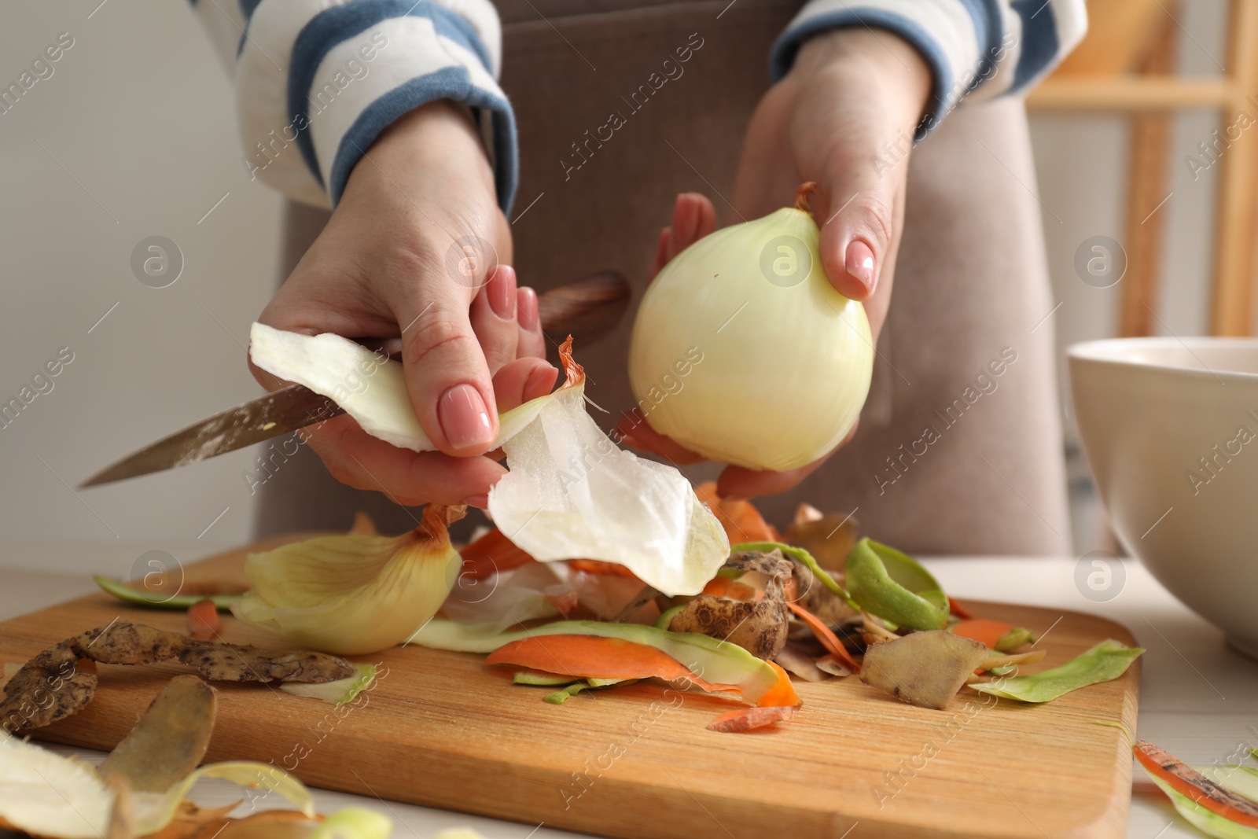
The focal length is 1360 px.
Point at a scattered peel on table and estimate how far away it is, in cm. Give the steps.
Position in the image: (667, 642)
Opposite edges: (425, 627), (784, 672)
Size in pixels = sqrt((784 - 425)^2 + (672 - 627)^2) = 362 px
Real size: about 10.8 cm
Depth = focal length * real size / size in pixels = 1360 * 10.8 / 362 = 40.6 cm
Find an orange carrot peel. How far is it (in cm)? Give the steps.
Position in the image: (624, 664)
Opposite edges: (496, 649), (798, 697)
Size in pixels = sqrt((798 - 496)^2 + (697 - 649)^2) = 306 px
Real size: about 9.2 cm
Depth = focal length * real size / size in pixels = 1360 * 9.2 / 306 = 40.9 cm
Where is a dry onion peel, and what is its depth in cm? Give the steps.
Position in the image: (540, 459)
Opposite edges: (253, 335), (725, 557)
Size in pixels = sqrt((725 - 253)^2 + (557 - 335)^2) = 522 px
Real size: about 15.0 cm
Depth = focal length * real size / size in pixels = 1360 * 15.0 / 522 = 39.1 cm
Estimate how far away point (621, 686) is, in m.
0.413
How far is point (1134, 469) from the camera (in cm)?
46.8
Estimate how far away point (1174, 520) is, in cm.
45.9
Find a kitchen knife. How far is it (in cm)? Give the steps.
Position in the image: (306, 406)
Opposite edges: (79, 486), (627, 289)
Size in pixels = sqrt((627 - 79)^2 + (486 - 289)^2) = 582 px
Real size: about 17.2 cm
Depth = focal length * real size / size in pixels = 1360 * 17.2 / 582 = 40.2 cm
